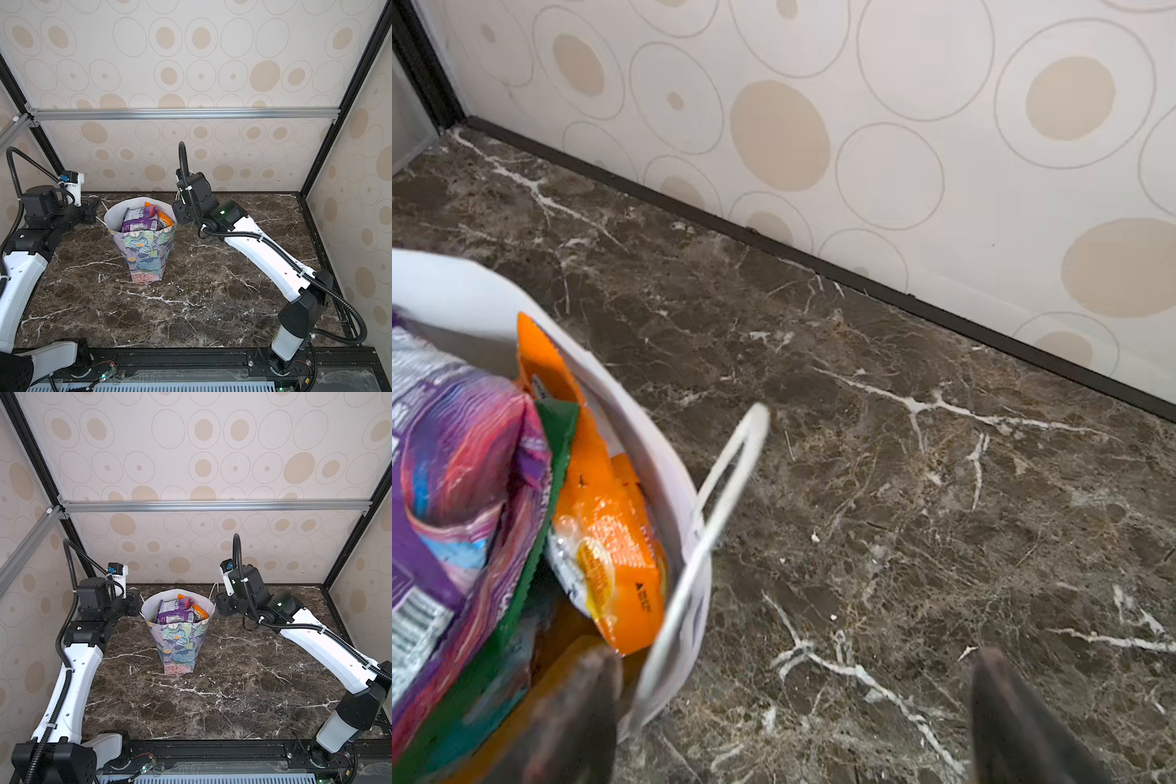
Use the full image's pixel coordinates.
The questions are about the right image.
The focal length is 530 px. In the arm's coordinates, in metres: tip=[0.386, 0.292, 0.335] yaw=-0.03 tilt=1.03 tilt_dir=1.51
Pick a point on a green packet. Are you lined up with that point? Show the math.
Green packet: pixel (502, 637)
Going straight down, the gripper lands at: (766, 726)
Gap right in the image ~ -0.096 m
Gap up in the image ~ 0.022 m
Image right, in the arm's axes = (cos(yaw), sin(yaw)) = (cos(-0.03), sin(-0.03)) = (1.000, -0.030)
Image up, in the arm's axes = (-sin(yaw), cos(yaw)) = (0.030, 1.000)
Move = gap right * image right + gap up * image up = -0.096 * (1.000, -0.030) + 0.022 * (0.030, 1.000) = (-0.095, 0.025) m
Target = tip + move = (0.386, 0.292) + (-0.095, 0.025) = (0.291, 0.317) m
Length of the move = sqrt((-0.095)**2 + 0.025**2) = 0.098 m
Lined up (within 0.02 m)? 0.098 >= 0.02, so no
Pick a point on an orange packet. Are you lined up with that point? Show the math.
Orange packet: pixel (609, 562)
Going straight down, the gripper lands at: (766, 726)
Gap right in the image ~ -0.062 m
Gap up in the image ~ 0.046 m
Image right, in the arm's axes = (cos(yaw), sin(yaw)) = (cos(-0.03), sin(-0.03)) = (1.000, -0.030)
Image up, in the arm's axes = (-sin(yaw), cos(yaw)) = (0.030, 1.000)
Move = gap right * image right + gap up * image up = -0.062 * (1.000, -0.030) + 0.046 * (0.030, 1.000) = (-0.061, 0.048) m
Target = tip + move = (0.386, 0.292) + (-0.061, 0.048) = (0.325, 0.340) m
Length of the move = sqrt((-0.061)**2 + 0.048**2) = 0.078 m
Lined up (within 0.02 m)? 0.078 >= 0.02, so no
